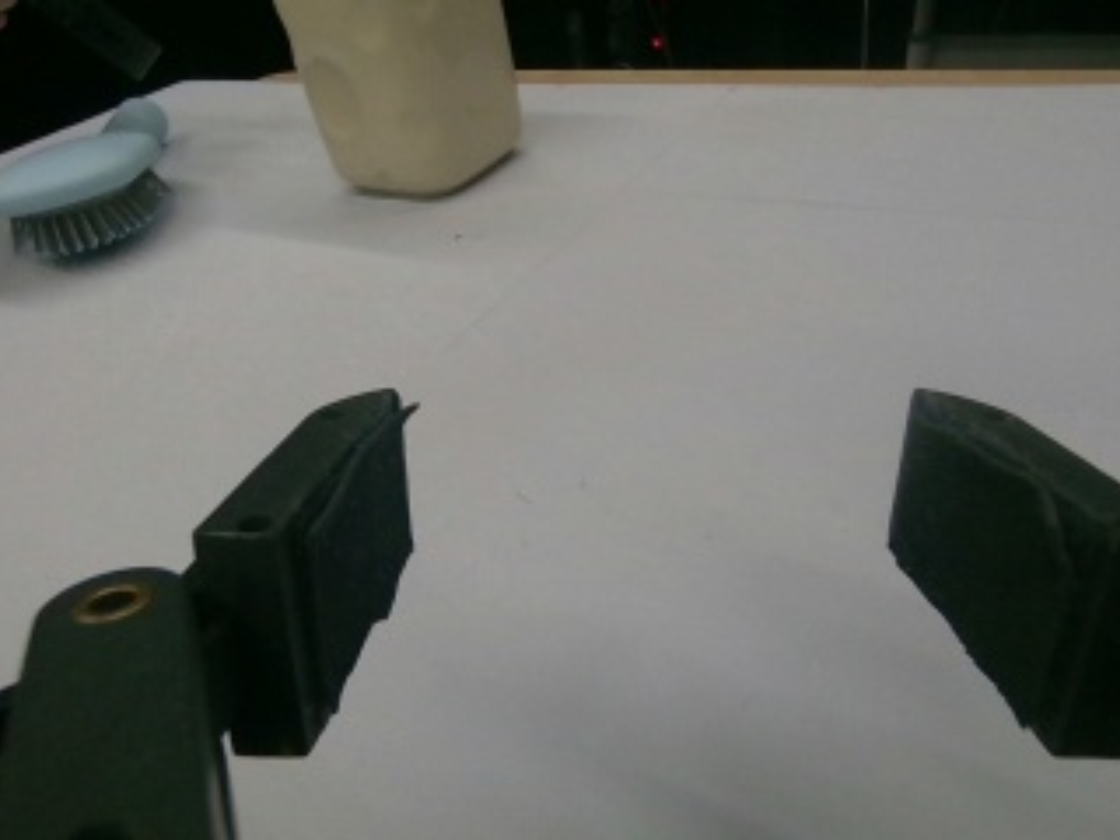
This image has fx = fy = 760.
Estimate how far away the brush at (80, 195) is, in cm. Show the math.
True span ~ 7.6 cm
Opposite edges: (12, 233), (160, 152)
Span in pixels = sqrt((160 - 12)**2 + (233 - 152)**2) = 169 px
Depth = focal length * true span / span in pixels = 760 * 7.6 / 169 = 34.2 cm
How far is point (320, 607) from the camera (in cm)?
7.2
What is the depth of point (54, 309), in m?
0.328
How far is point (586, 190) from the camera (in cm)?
34.5
